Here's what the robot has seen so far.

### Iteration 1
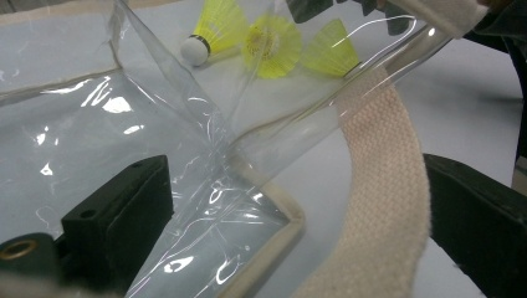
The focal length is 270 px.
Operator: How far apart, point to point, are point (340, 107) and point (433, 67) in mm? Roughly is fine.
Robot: 345

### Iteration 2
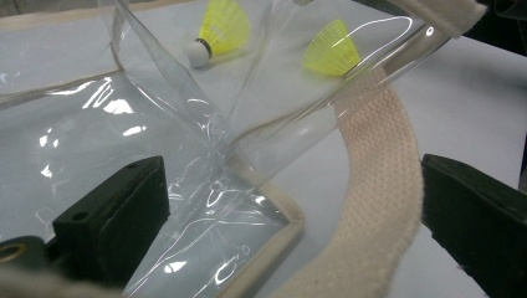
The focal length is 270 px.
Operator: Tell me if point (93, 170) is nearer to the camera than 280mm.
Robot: Yes
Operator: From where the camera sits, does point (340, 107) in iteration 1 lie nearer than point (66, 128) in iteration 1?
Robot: Yes

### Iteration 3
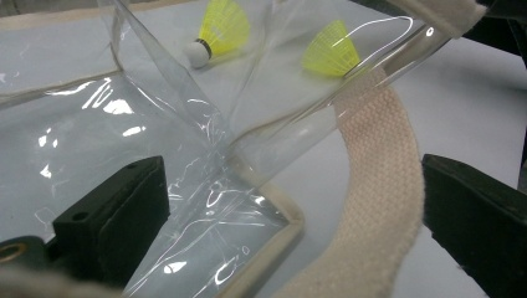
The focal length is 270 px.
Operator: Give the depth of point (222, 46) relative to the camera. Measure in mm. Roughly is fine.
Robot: 305
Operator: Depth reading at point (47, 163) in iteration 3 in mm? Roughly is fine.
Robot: 181
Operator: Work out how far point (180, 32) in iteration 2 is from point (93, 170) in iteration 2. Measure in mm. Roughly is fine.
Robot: 250

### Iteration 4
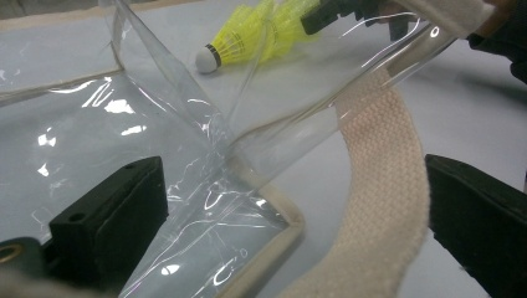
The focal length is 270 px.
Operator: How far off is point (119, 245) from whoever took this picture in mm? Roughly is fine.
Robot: 64
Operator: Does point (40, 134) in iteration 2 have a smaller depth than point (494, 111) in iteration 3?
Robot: Yes
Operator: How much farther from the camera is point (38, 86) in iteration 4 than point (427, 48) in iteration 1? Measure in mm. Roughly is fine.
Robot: 130
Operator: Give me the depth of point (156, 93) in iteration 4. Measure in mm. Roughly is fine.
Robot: 253
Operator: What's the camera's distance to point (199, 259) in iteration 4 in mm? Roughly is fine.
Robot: 144
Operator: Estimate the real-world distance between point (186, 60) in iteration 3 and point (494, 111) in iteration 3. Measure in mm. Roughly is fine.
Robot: 364
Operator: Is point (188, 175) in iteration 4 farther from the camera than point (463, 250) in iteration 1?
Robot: Yes
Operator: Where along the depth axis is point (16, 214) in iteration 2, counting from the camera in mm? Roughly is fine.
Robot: 153
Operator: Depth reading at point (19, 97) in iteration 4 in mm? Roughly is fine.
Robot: 223
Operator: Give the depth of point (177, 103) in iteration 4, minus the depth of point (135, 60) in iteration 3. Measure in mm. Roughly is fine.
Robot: -50
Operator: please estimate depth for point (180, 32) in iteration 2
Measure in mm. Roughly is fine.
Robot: 363
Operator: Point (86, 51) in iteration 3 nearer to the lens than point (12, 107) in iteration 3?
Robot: No
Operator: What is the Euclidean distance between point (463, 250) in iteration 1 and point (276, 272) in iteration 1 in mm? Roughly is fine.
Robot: 99
